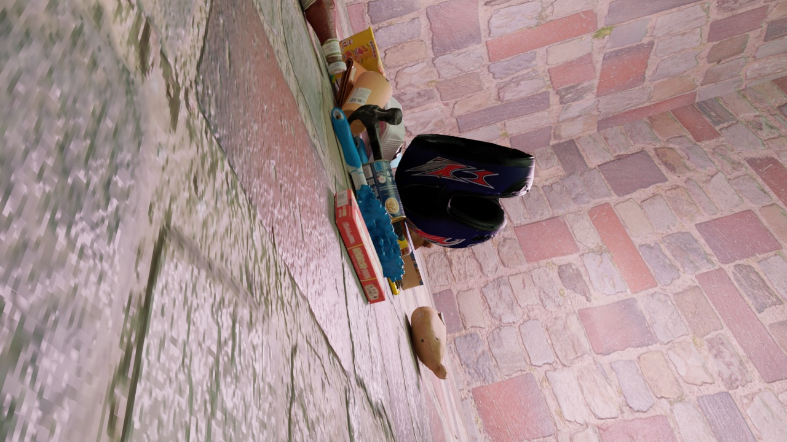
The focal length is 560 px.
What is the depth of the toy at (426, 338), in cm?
126.8
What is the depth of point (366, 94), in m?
1.068
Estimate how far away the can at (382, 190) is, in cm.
101.6
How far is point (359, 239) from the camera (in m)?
0.775
